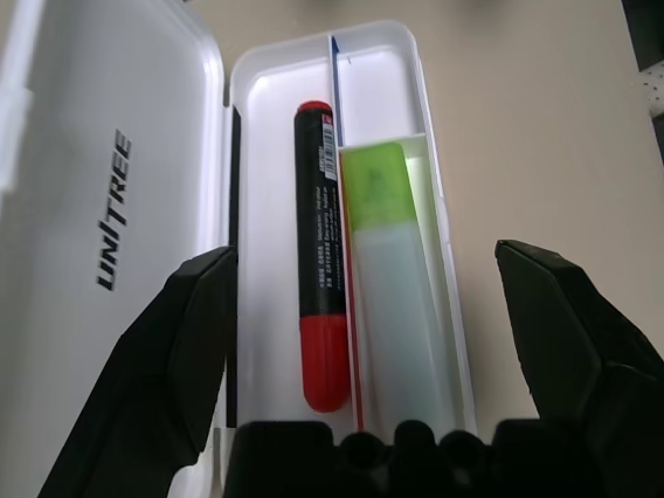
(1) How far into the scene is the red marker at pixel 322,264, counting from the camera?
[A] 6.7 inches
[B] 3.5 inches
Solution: A
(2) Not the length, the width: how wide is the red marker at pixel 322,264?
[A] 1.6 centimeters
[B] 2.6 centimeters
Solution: A
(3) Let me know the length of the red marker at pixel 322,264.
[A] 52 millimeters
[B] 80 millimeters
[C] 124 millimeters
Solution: C
